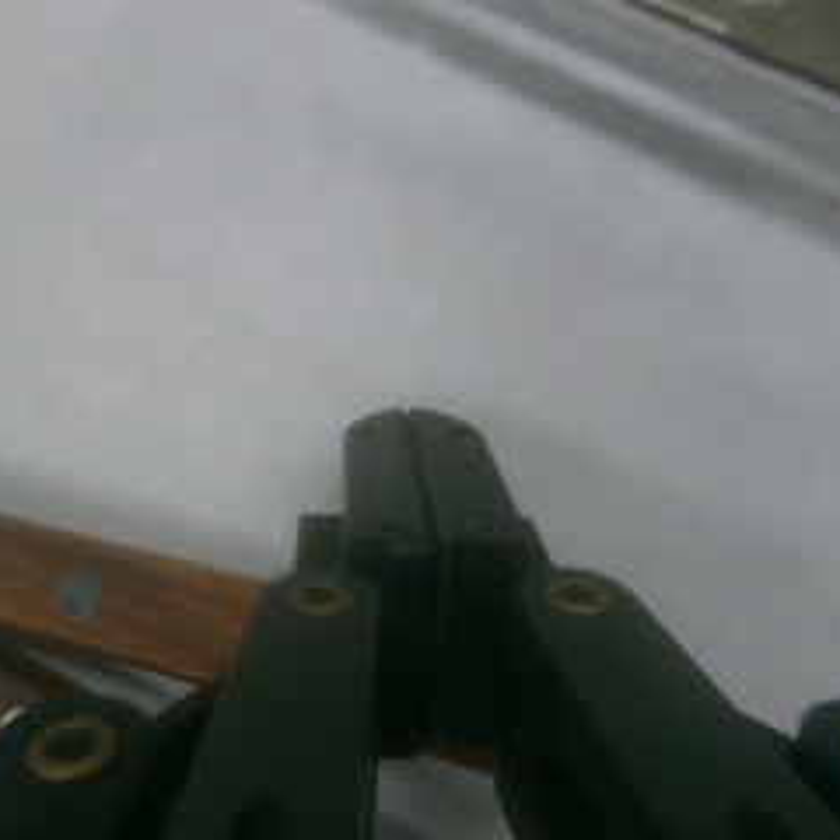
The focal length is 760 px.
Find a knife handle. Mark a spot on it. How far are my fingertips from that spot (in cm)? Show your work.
Where the fingertips would meet: at (398, 465), depth: about 11.2 cm
Knife handle: at (78, 593), depth: about 8.5 cm
Ahead = object depth - fingertip depth = 8.5 - 11.2 = -2.7 cm
Right of the fingertips: about -3.8 cm
Down from the fingertips: about 1.3 cm
Distance = sqrt(ahead^2 + right^2 + down^2) = sqrt((-2.7)^2 + (-3.8)^2 + 1.3^2) = 4.8 cm
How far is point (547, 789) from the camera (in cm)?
6.4
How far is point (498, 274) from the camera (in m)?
0.121
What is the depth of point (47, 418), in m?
0.123
